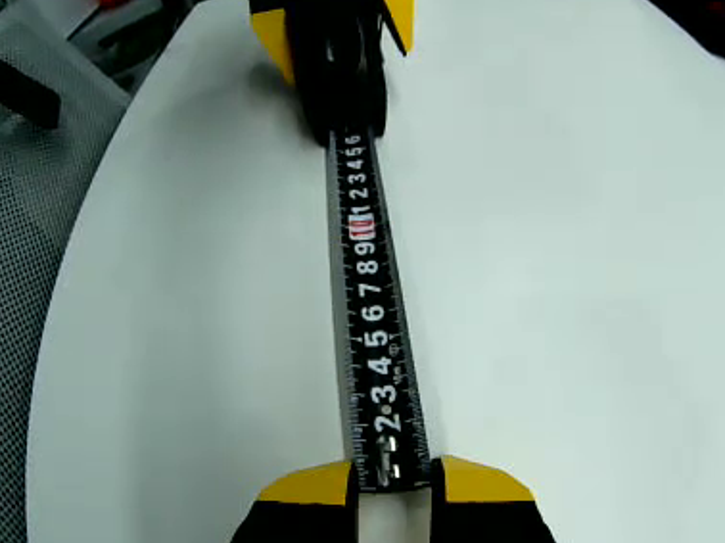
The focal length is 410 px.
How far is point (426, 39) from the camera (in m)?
0.273
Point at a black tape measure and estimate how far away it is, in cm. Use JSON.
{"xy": [388, 444], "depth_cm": 11.9}
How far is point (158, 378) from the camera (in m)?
0.145
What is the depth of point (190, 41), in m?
0.342
